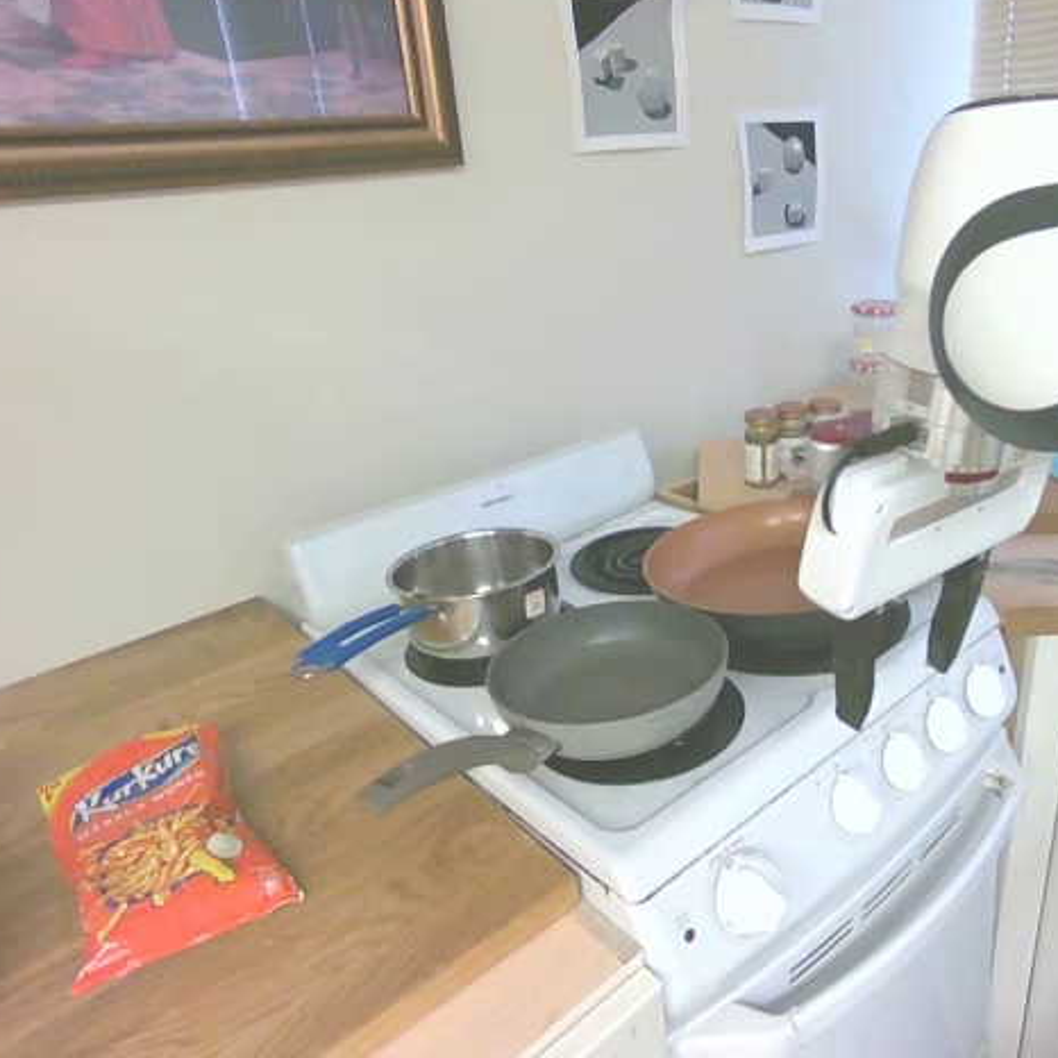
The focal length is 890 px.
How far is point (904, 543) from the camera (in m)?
0.482
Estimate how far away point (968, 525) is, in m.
0.521
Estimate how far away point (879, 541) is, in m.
0.465
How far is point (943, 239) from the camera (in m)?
0.434
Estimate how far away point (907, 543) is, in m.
0.483
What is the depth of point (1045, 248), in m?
0.320
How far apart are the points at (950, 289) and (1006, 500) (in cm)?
22.5
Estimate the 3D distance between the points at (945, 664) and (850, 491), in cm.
20.5
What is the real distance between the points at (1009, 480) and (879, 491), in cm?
13.7
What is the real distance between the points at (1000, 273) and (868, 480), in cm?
14.2
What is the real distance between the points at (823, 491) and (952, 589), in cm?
16.6
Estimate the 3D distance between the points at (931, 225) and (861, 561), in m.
0.171
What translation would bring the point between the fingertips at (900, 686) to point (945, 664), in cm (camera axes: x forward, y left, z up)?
1.7, -3.5, 1.2
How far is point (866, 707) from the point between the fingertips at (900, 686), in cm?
5.1
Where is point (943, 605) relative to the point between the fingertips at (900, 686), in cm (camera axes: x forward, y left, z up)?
0.7, -3.1, 5.3
